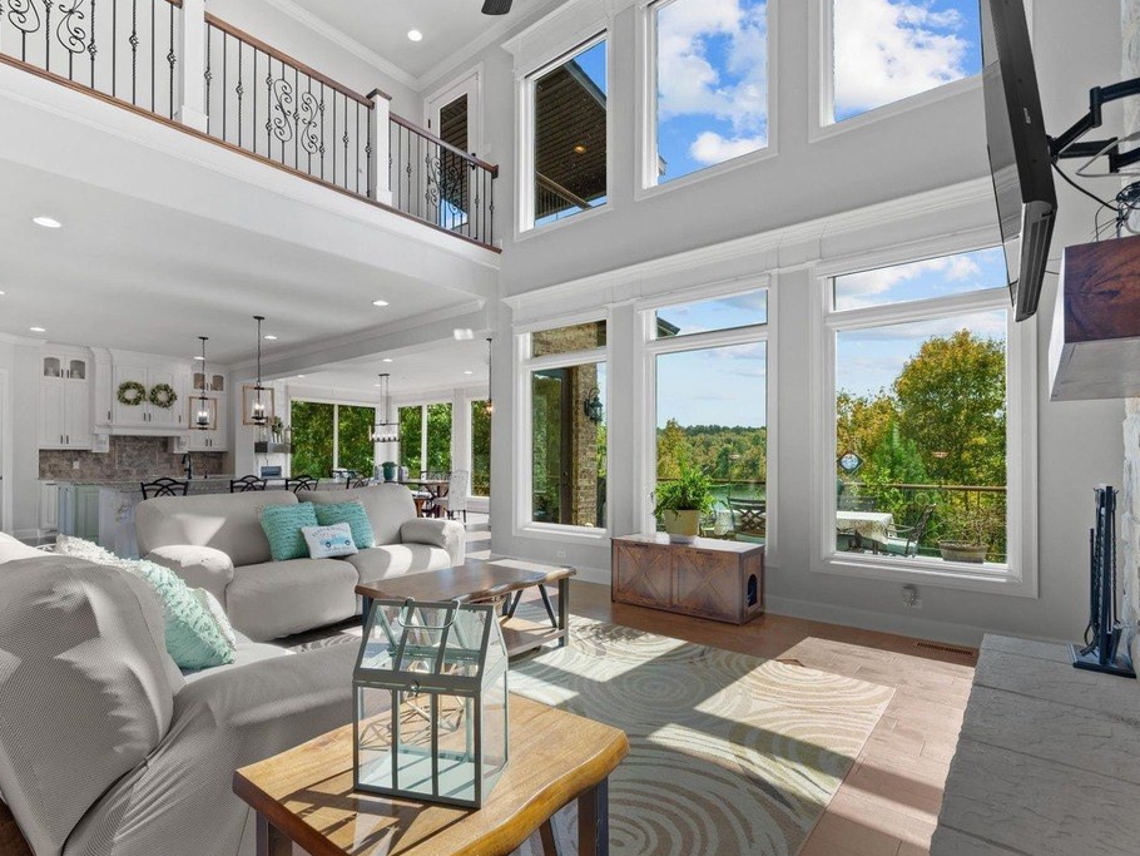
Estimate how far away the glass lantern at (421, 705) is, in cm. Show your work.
Edge pixels: (433, 603), (433, 804)
Real span ≈ 32.2 cm
Span in pixels = 804 - 603 = 201 px
Focal length ≈ 630 px
Distance = focal length · real span / span in pixels = 630 · 32.2 / 201 = 100.9 cm
